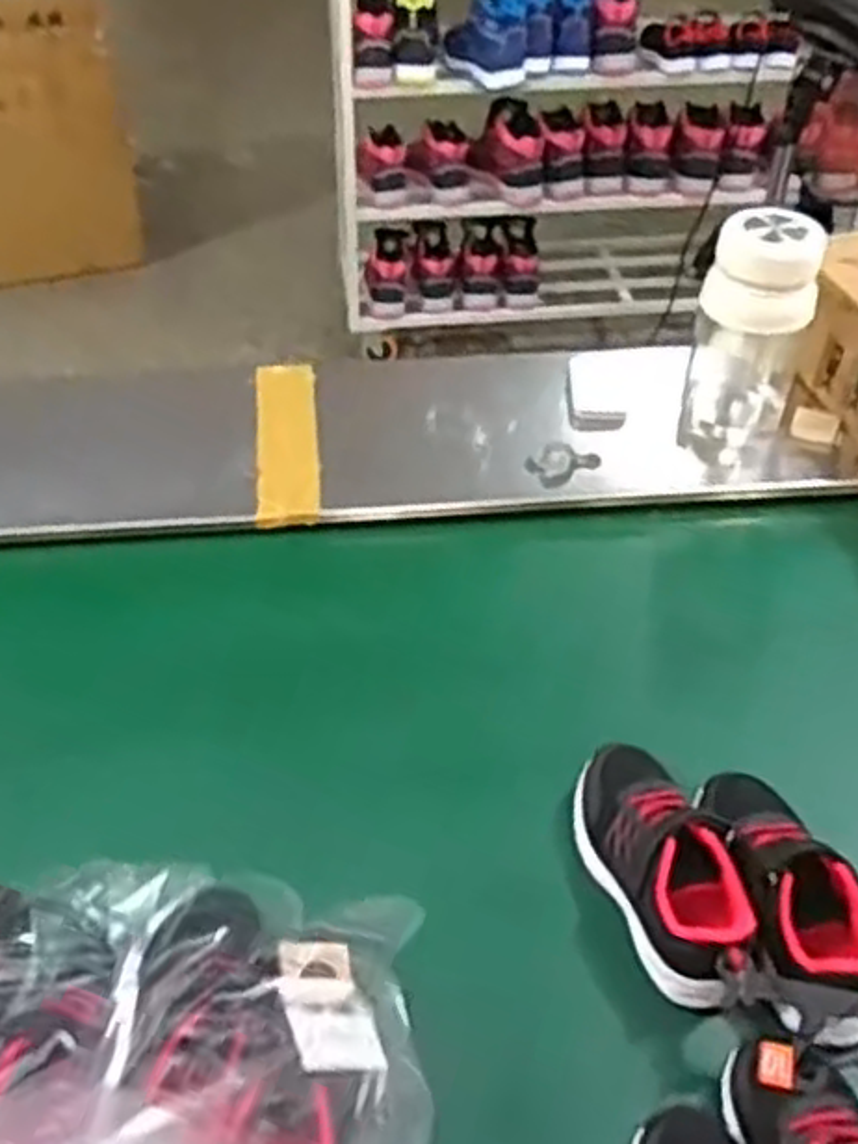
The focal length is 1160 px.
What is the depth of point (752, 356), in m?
1.032
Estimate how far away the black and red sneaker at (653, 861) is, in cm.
77.4
